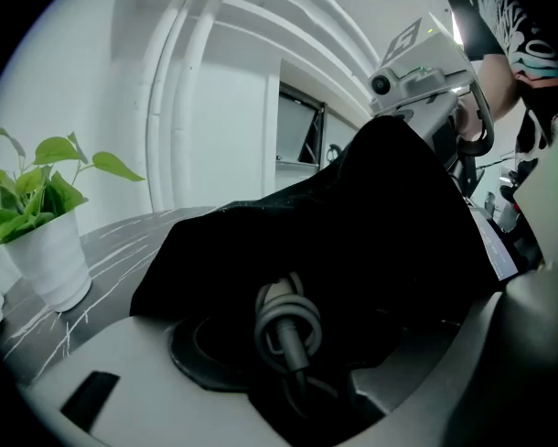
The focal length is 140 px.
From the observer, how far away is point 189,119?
46.3cm

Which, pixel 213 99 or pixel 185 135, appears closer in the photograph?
pixel 185 135

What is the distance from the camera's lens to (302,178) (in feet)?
5.513

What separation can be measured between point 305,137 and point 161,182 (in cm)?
175.0

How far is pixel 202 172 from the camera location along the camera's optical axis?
28.13 inches

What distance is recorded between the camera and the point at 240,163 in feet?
2.805

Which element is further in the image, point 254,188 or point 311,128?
point 311,128

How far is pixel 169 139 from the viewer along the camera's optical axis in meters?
0.452

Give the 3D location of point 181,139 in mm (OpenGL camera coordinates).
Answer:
(-419, 357, -468)

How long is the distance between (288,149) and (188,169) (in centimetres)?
142.2

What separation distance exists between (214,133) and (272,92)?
0.549 metres

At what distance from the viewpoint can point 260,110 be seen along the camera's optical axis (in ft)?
2.616

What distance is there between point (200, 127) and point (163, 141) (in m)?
0.264

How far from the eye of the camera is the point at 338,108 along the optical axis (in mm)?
1477

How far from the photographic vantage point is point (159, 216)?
0.329m

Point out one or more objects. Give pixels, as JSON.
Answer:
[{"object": "bag", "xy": [390, 227]}]

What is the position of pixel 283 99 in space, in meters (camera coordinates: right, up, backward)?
(0.036, 1.263, -1.123)

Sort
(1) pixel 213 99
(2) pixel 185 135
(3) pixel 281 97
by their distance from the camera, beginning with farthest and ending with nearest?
(3) pixel 281 97
(1) pixel 213 99
(2) pixel 185 135
